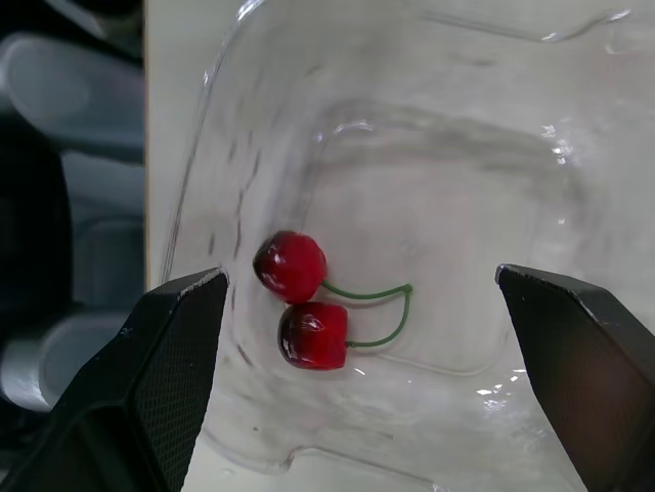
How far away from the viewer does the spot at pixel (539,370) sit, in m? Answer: 0.083 m.
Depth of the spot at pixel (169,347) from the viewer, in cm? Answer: 6.5 cm.
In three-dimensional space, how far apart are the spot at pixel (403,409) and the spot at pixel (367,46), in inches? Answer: 6.5 in.
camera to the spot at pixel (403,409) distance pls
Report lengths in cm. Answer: 18.2 cm.
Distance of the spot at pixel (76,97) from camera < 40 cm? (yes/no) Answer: Yes.
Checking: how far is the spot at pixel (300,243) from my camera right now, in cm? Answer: 16.7 cm.
